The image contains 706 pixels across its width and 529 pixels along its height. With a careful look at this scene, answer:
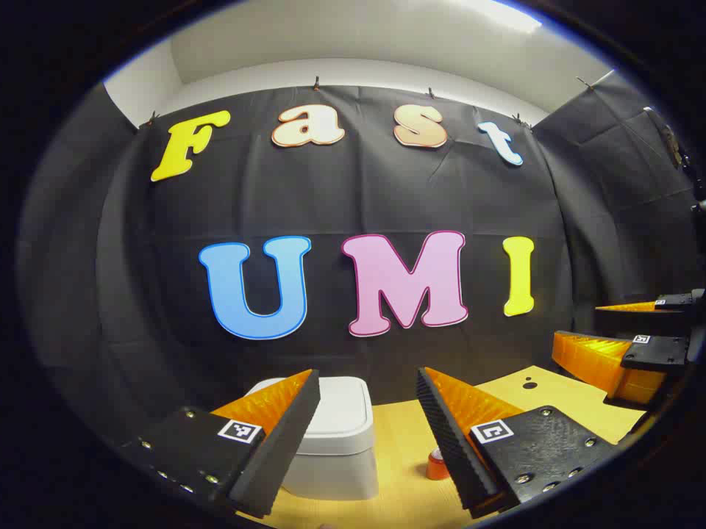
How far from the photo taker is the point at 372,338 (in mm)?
637

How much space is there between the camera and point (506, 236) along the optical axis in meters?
0.66

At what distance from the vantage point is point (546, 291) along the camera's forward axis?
650 millimetres

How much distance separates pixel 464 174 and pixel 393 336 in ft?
2.08

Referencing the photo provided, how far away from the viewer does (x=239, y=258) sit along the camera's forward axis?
1.976 ft

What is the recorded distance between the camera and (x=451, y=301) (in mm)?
639

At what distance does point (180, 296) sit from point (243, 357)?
0.30 metres

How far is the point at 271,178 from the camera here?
2.070ft

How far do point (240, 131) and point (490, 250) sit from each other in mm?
958

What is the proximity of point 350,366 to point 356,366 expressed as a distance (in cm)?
1.8

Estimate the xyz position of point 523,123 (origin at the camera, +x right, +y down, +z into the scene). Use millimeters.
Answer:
(792, -781, 694)

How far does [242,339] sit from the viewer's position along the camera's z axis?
606mm

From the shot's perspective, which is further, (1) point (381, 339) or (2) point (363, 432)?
(1) point (381, 339)

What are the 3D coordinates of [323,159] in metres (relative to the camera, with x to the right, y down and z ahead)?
(-0.095, -0.366, 0.649)

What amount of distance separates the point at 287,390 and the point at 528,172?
105.0 centimetres

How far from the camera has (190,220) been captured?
1.978 ft

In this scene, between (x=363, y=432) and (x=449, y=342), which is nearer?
(x=363, y=432)

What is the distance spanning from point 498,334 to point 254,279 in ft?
2.60

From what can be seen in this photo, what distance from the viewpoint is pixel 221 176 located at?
0.62 metres

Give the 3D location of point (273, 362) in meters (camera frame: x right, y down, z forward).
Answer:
(-0.240, 0.328, 0.616)
